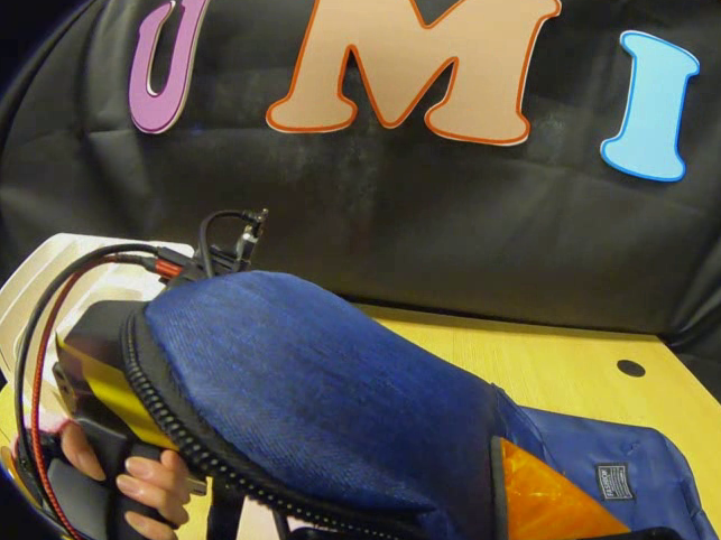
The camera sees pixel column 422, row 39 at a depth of 36.8 centimeters.
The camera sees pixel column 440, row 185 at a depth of 47.2 centimeters.
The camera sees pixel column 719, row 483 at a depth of 17.8 centimeters.
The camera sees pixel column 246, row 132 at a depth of 47.8 centimeters.
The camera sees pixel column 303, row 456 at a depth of 7.5 centimeters.
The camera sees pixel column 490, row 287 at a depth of 52.6 centimeters.
